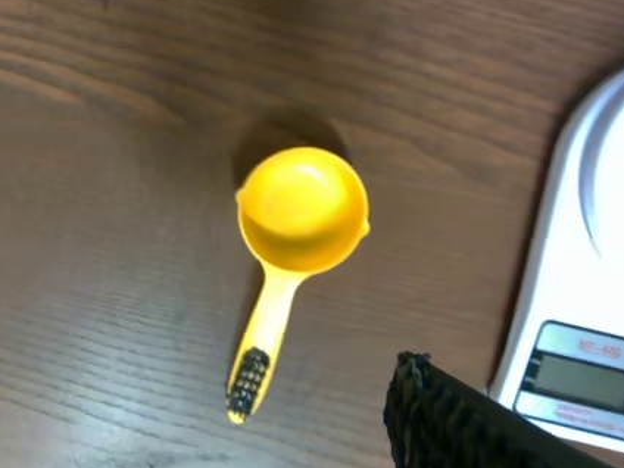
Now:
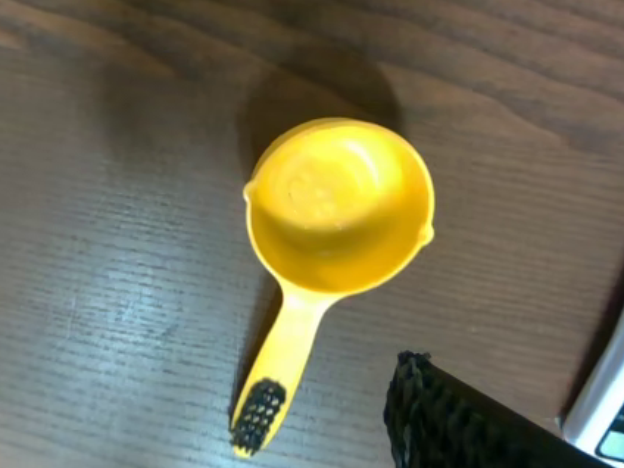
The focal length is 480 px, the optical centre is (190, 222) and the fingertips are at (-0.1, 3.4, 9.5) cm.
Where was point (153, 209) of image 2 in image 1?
[169, 219]
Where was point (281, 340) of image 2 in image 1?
[264, 313]
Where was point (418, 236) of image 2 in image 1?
[359, 229]
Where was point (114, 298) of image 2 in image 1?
[136, 287]
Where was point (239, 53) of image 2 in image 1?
[232, 110]
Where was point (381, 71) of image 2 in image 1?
[331, 123]
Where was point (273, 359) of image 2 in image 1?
[258, 331]
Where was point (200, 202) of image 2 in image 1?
[203, 213]
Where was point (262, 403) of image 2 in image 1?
[252, 370]
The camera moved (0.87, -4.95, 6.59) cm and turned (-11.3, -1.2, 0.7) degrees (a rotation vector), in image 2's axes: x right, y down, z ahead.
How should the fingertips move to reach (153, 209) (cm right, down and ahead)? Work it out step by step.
Same point in image 1: (169, 219)
Lens distortion: small
With the camera's turn undone = (169, 219) rotated by (11.3, 1.2, -0.7) degrees = (178, 123)
Parallax in y = 123 − 209 = -86 px
Pixels from centre = 123 − 222 = -99 px
Depth = (focal length × move down − pixels from centre × move ahead) / parallax = (480 × (-4.95) − (-99) × 6.59) / (-86) = (-2376 − (-652.41)) / (-86) = -1723.59 / (-86) = 20.0 cm
Right of the camera = (x − centre x) × depth / focal length = (153 − 190) × 20.0 / 480 = -1.5 cm
Down from the camera = (y − centre y) × depth / focal length = (209 − 222) × 20.0 / 480 = -0.5 cm
From the fingertips = (right, down, depth) − fingertips = (-1.5, -0.5, 20.0) − (-0.1, 3.4, 9.5) = (-1.4, -3.9, 10.5) cm
Between the fingers? no
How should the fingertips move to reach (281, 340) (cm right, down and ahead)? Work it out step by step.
Same point in image 1: (264, 313)
Lens distortion: small
With the camera's turn undone = (264, 313) rotated by (11.3, 1.2, -0.7) degrees = (274, 216)
Parallax in y = 216 − 340 = -124 px
Pixels from centre = 216 − 222 = -6 px
Depth = (focal length × move down − pixels from centre × move ahead) / parallax = (480 × (-4.95) − (-6) × 6.59) / (-124) = (-2376 − (-39.54)) / (-124) = -2336.46 / (-124) = 18.8 cm
Right of the camera = (x − centre x) × depth / focal length = (281 − 190) × 18.8 / 480 = 3.6 cm
Down from the camera = (y − centre y) × depth / focal length = (340 − 222) × 18.8 / 480 = 4.6 cm
From the fingertips = (right, down, depth) − fingertips = (3.6, 4.6, 18.8) − (-0.1, 3.4, 9.5) = (3.7, 1.2, 9.3) cm
Between the fingers? no
